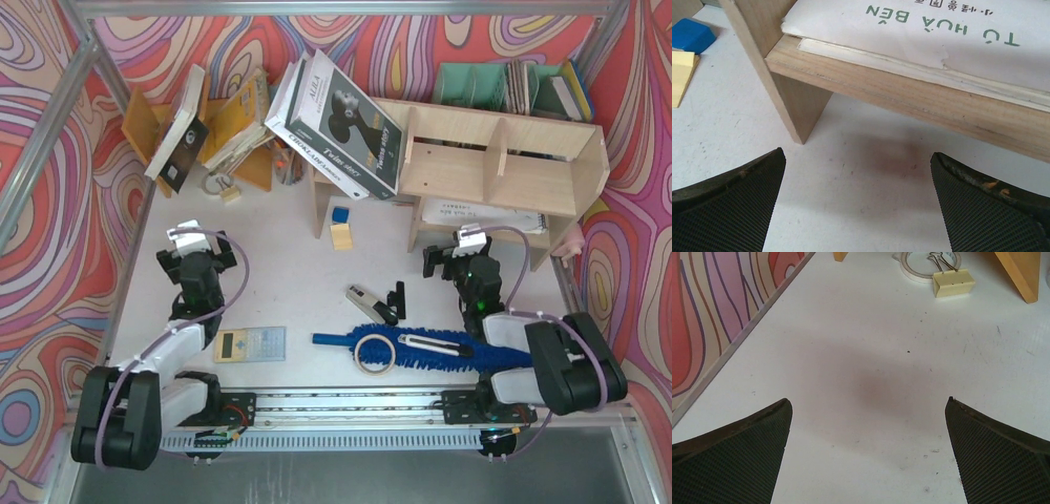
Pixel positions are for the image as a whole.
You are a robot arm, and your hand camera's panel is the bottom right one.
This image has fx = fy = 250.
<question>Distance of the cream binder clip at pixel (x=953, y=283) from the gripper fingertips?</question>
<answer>10.2 inches.</answer>
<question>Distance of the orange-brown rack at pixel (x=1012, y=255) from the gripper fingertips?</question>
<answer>11.3 inches.</answer>
